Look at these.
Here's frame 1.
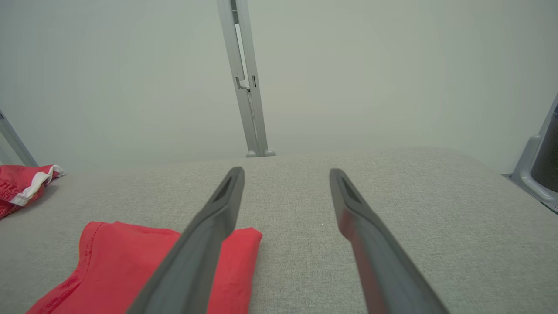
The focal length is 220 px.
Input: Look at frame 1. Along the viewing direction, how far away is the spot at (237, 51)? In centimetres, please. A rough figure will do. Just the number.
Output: 65
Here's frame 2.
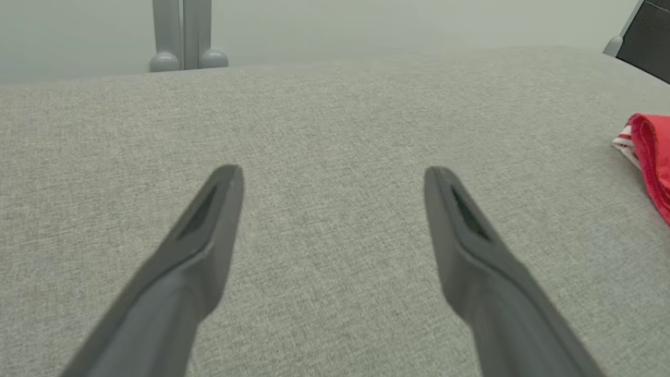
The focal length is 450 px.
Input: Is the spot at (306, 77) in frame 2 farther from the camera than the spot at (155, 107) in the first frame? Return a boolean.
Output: false
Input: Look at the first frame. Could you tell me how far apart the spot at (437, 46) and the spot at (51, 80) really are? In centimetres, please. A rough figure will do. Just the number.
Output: 126
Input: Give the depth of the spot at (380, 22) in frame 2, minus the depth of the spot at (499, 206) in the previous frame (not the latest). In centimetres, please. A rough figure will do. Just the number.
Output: 44
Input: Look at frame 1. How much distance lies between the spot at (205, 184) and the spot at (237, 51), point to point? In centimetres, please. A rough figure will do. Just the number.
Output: 44
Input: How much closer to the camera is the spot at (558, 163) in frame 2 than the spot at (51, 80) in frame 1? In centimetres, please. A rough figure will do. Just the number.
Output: 40
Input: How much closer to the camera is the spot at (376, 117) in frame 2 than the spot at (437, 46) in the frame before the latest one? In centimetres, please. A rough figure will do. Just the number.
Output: 28
